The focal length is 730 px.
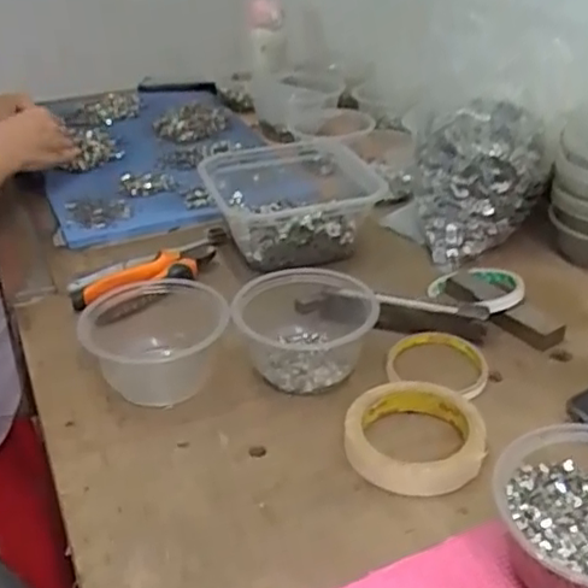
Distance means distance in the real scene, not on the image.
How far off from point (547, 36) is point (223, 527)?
585 millimetres

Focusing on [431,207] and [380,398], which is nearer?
[380,398]

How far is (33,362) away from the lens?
0.633 meters

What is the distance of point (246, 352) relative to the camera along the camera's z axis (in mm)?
604

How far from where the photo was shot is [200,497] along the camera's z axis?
19.22 inches

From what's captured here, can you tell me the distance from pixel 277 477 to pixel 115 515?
0.366 feet

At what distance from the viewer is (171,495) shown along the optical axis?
486 millimetres

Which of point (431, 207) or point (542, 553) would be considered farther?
point (431, 207)

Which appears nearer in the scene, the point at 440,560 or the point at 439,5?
the point at 440,560

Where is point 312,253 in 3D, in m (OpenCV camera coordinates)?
(0.019, -0.041, 0.747)

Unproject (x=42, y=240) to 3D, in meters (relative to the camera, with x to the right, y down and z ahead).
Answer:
(-0.284, -0.061, 0.830)

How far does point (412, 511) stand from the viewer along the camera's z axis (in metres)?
0.479

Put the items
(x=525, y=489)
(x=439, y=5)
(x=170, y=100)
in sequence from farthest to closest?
(x=170, y=100), (x=439, y=5), (x=525, y=489)

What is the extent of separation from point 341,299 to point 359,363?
0.247 feet

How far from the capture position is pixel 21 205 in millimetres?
879

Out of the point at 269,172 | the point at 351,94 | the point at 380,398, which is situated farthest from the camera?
the point at 351,94

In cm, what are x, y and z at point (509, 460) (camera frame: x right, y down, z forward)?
(12.6, 9.8, 42.7)

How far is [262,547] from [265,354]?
18.5 cm

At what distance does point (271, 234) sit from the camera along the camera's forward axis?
2.343ft

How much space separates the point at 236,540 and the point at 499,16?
56.3 centimetres

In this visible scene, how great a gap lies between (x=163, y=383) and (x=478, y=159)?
0.377 metres

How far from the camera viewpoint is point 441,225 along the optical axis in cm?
75.3

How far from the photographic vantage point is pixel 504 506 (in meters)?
0.401
